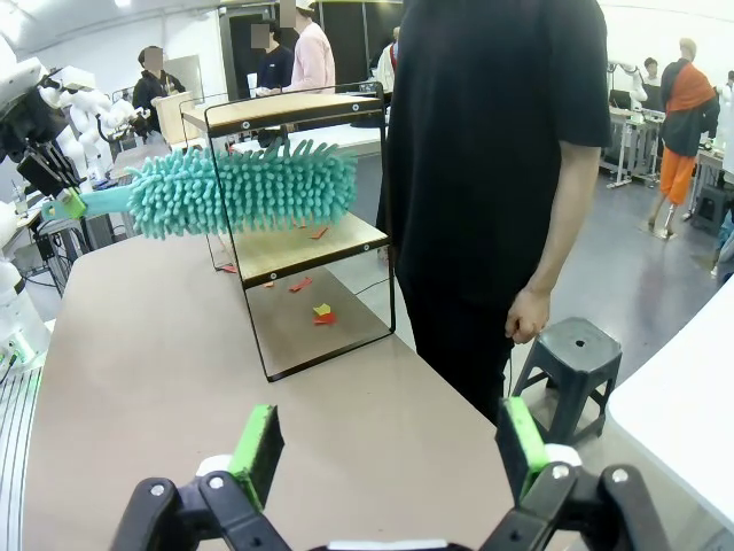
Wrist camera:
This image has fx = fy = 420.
Which is closer to where the photo was taken from, the surface at (337, 340) or the surface at (649, 78)? Answer: The surface at (337, 340)
How far away from the viewer does the surface at (119, 266) sit? Answer: 0.93 m
Distance of the surface at (646, 146) from the lens? Answer: 3.71 m
Range to the surface at (521, 294)? Answer: 0.62 m
I need to know: is the surface at (357, 26) nearer the camera than the surface at (582, 418) is? Write 1 for yes and 0 for no. Answer: 0
Distance, the surface at (582, 418) to the surface at (337, 340)? Answer: 1.19 m
The surface at (649, 78) from the surface at (521, 294), distance? Answer: 4.88 m
